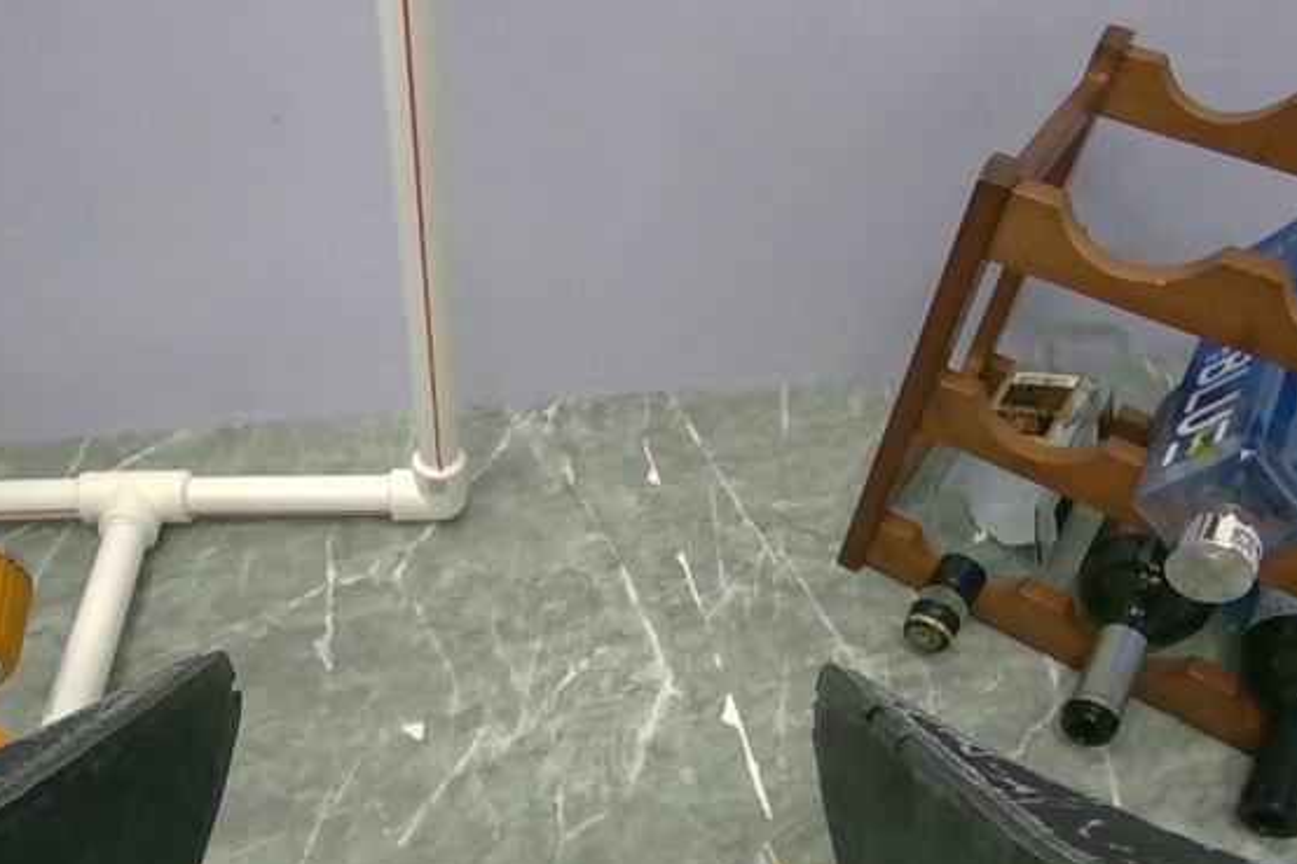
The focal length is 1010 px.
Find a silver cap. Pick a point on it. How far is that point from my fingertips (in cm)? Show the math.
Where the fingertips would meet: at (522, 685), depth ≈ 14.9 cm
Silver cap: at (1218, 549), depth ≈ 42.5 cm
Forward = object depth − fingertip depth = 42.5 − 14.9 = 27.6 cm
Right of the fingertips ≈ 28.4 cm
Down from the fingertips ≈ -2.5 cm
Distance = √(forward² + right² + down²) = √(27.6² + 28.4² + (-2.5)²) = 39.7 cm
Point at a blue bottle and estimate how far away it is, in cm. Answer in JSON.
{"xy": [1251, 443], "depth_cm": 44.0}
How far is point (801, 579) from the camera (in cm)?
64.6
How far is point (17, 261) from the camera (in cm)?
61.8
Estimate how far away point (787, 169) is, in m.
0.657
